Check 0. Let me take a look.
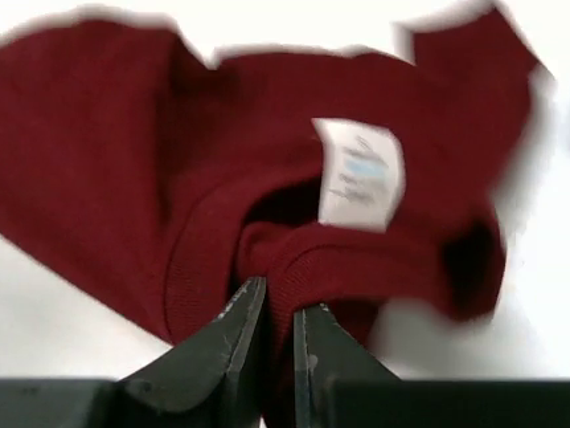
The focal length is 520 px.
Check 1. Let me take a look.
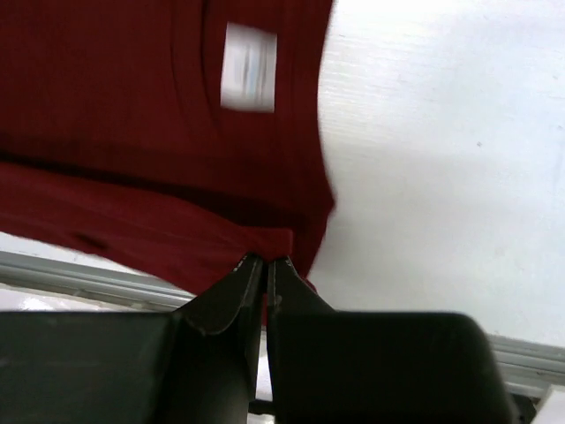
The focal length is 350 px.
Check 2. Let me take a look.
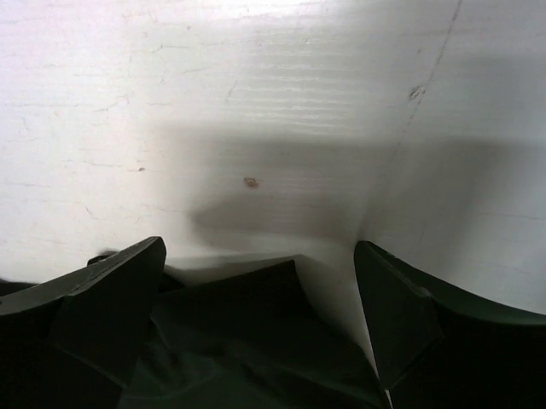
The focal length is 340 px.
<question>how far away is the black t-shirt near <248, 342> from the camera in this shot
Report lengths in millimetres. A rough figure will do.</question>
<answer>170</answer>
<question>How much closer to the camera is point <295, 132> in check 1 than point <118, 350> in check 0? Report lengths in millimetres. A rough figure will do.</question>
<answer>287</answer>
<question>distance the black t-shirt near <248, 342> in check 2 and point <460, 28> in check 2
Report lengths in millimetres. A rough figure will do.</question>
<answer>159</answer>
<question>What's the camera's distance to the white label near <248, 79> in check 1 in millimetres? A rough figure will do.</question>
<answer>182</answer>
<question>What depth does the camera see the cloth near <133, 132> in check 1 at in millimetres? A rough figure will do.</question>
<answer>201</answer>
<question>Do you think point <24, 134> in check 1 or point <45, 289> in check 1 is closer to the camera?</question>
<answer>point <24, 134> in check 1</answer>
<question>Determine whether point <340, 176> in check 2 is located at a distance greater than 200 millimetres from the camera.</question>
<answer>no</answer>
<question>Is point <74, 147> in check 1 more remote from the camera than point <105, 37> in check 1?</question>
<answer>yes</answer>
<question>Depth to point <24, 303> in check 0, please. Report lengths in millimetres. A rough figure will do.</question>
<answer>537</answer>
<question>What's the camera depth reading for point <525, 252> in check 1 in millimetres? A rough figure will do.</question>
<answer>220</answer>
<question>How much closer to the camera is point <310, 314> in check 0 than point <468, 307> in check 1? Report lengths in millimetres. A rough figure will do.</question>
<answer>130</answer>
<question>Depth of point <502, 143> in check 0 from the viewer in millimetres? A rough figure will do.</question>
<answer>348</answer>
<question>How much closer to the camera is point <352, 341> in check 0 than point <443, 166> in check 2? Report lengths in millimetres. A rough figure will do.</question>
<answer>26</answer>
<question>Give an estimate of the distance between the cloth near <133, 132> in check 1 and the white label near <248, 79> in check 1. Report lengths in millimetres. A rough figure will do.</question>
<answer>75</answer>
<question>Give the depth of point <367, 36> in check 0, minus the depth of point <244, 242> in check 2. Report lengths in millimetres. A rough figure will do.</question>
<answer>295</answer>
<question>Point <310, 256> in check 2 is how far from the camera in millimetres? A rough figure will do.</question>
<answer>161</answer>
